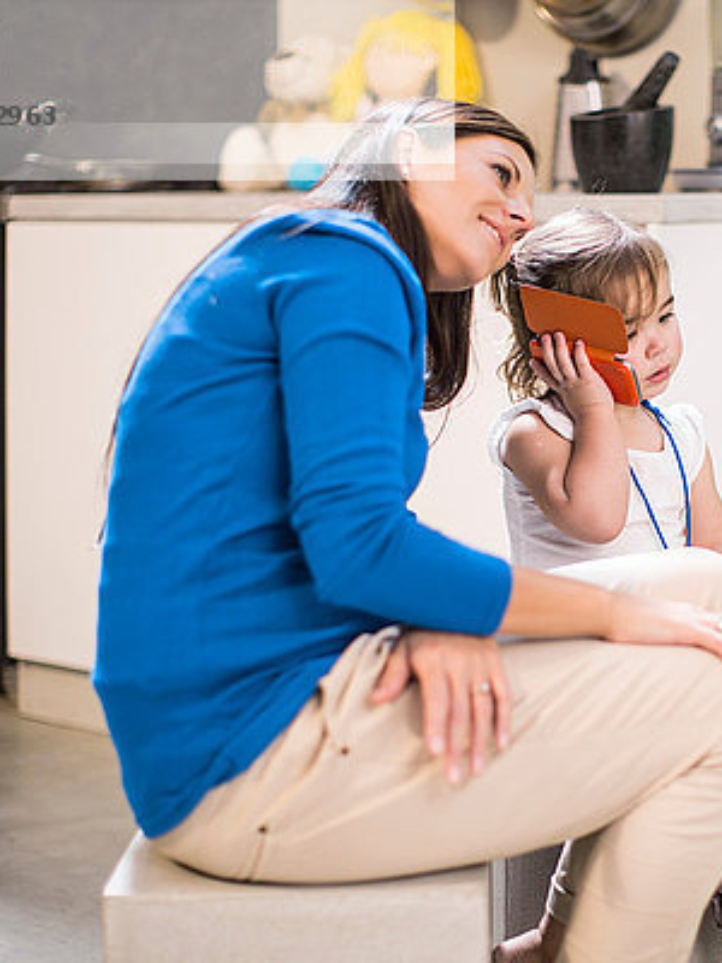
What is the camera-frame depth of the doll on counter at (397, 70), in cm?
264.3
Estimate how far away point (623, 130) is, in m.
2.70
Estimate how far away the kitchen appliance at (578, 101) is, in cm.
313.7
